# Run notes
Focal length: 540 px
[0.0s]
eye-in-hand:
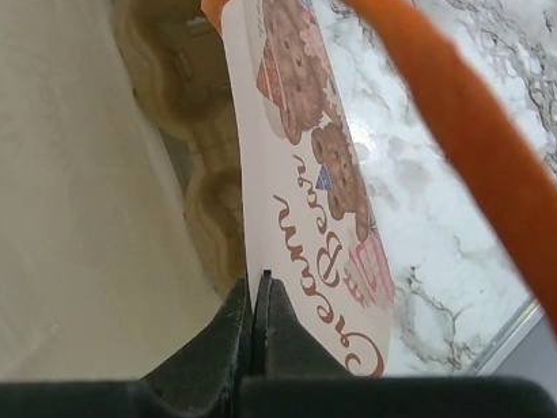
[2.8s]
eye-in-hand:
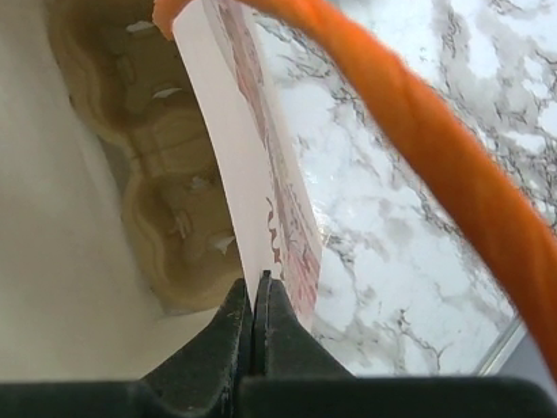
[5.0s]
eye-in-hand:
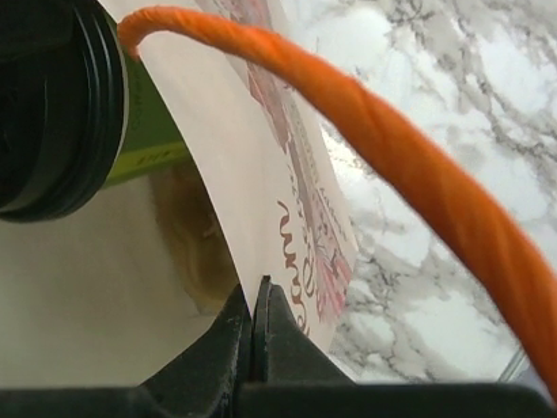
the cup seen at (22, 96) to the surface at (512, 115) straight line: 39.6 cm
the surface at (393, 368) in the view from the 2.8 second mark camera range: 46.3 cm
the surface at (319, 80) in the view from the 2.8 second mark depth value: 45.4 cm
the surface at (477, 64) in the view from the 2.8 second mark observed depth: 47.9 cm
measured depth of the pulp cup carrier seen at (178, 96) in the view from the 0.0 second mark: 32.1 cm
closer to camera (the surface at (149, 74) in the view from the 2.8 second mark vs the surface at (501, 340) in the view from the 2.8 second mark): The surface at (149, 74) in the view from the 2.8 second mark
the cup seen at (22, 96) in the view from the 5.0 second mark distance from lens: 15.1 cm
